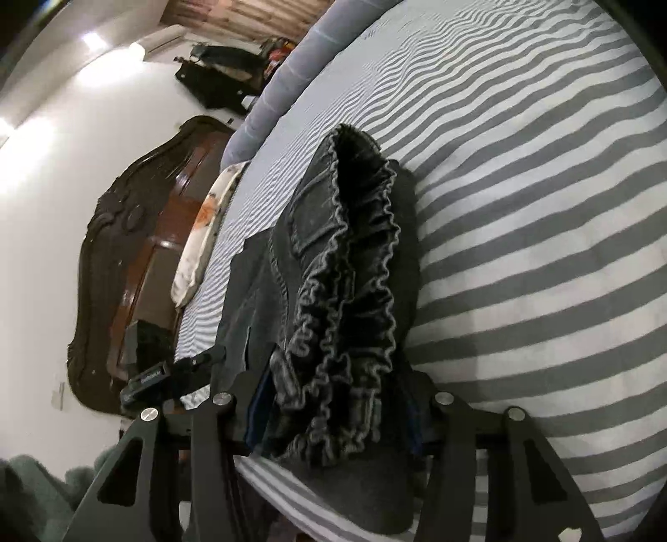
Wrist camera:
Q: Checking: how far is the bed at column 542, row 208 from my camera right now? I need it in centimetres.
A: approximately 6.6 centimetres
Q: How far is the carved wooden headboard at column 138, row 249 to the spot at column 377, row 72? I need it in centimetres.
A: approximately 146.0 centimetres
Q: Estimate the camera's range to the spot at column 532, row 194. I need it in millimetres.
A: approximately 69 millimetres
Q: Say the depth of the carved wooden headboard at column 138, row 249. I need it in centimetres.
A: approximately 113.3 centimetres
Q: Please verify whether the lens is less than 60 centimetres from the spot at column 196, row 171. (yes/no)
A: no
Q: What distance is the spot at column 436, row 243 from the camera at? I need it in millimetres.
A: approximately 104 millimetres
